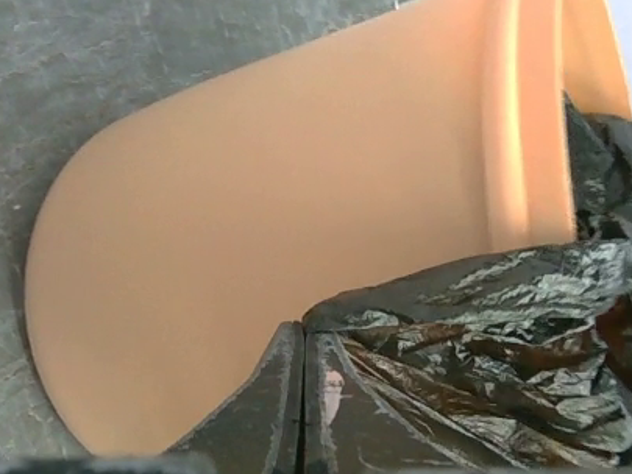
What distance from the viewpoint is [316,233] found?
0.214 meters

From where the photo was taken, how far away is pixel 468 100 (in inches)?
7.42

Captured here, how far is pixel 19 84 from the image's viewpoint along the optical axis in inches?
12.81

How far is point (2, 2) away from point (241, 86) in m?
0.146

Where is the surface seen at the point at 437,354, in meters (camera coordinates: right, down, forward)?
(0.029, 0.028, 0.158)

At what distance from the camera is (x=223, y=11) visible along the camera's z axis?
1.566ft

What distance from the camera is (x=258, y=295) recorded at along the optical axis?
0.745ft

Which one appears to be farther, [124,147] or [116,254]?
[124,147]

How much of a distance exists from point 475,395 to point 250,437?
0.307 feet

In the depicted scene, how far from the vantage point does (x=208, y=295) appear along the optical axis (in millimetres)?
241

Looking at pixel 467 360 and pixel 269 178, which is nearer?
pixel 467 360

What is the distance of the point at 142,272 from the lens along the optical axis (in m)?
0.259

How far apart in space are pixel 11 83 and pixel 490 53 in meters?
0.237

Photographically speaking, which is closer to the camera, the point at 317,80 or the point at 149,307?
the point at 317,80

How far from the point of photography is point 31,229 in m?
0.321

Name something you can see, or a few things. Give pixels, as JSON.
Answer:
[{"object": "bag film", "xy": [529, 343]}]

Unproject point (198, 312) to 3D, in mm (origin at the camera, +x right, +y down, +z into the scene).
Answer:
(-43, 28, 244)

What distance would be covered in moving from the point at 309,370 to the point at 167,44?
353mm
